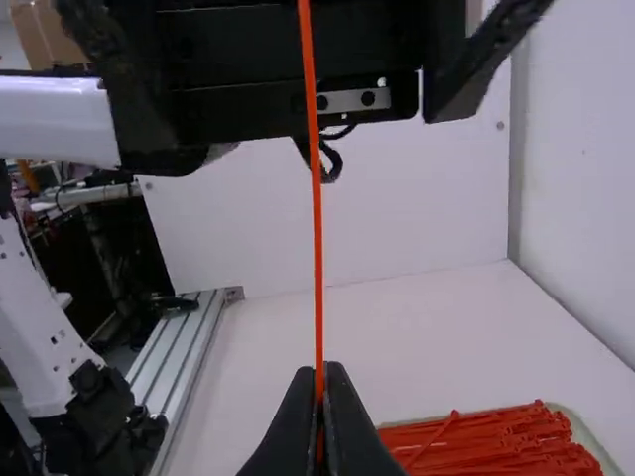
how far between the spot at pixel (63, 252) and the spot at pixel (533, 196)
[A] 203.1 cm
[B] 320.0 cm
A
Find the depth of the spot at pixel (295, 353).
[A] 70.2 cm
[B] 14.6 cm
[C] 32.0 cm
A
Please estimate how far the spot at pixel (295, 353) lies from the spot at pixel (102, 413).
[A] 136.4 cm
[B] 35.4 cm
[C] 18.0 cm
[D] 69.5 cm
B
